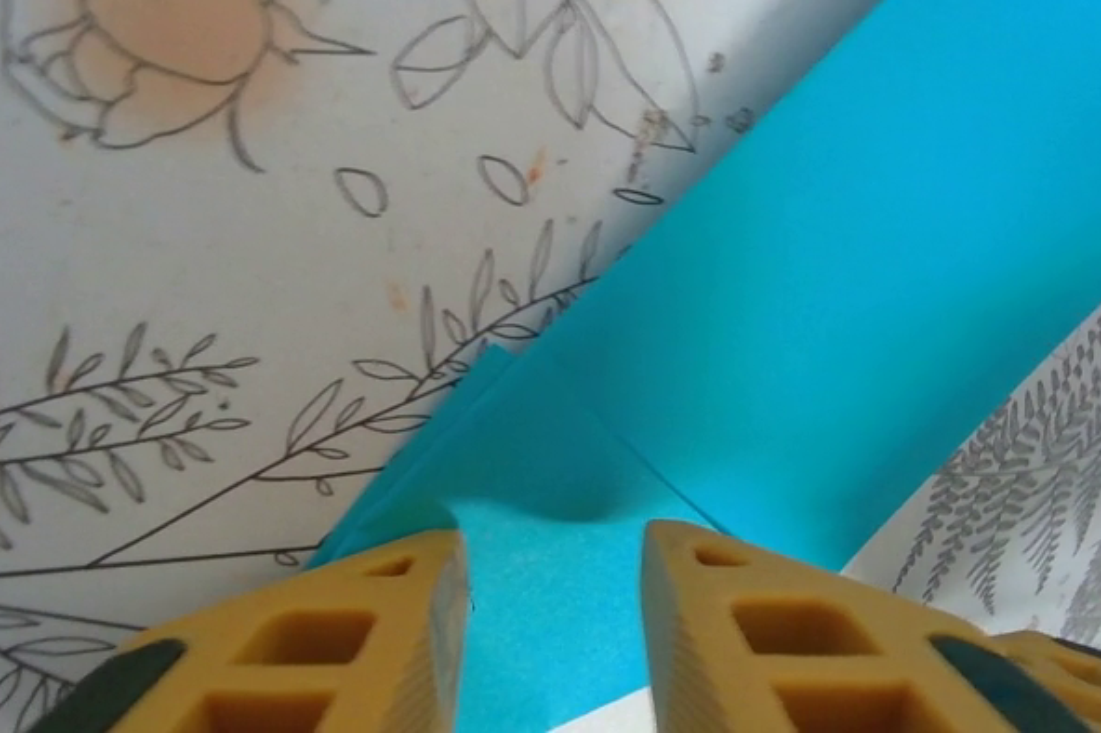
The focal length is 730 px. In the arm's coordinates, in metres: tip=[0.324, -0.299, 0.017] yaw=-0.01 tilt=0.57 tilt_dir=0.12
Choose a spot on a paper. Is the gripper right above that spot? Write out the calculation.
Paper: pixel (880, 213)
Spot straight below the gripper: (531, 537)
Error right in the picture ≈ 0.061 m
Error up in the picture ≈ 0.037 m
Picture right, in the arm's axes = (cos(yaw), sin(yaw)) = (cos(-0.01), sin(-0.01)) = (1.000, -0.010)
Picture up, in the arm's axes = (-sin(yaw), cos(yaw)) = (0.010, 1.000)
Move = error right · picture right + error up · picture up = 0.061 · (1.000, -0.010) + 0.037 · (0.010, 1.000) = (0.061, 0.036) m
New position = tip + move = (0.324, -0.299) + (0.061, 0.036) = (0.385, -0.263) m
Length of the move = √(0.061² + 0.036²) = 0.071 m
Lined up (within 0.02 m)? 0.071 ≥ 0.02, so no
